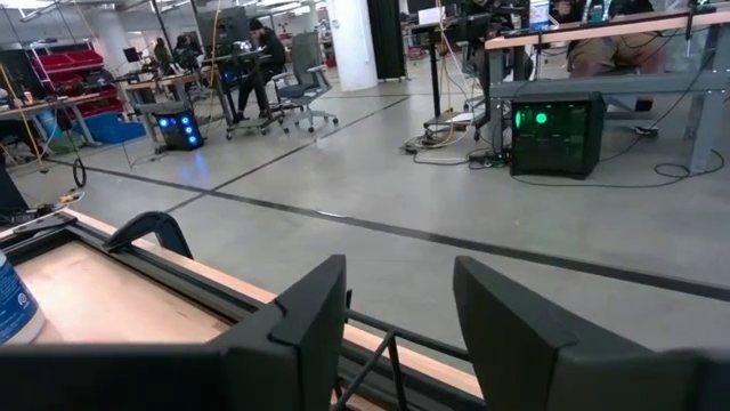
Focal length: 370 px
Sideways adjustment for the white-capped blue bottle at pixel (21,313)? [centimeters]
29.8 centimeters left

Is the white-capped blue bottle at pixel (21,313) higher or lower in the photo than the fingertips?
lower

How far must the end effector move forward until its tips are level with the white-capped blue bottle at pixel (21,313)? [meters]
0.160 meters

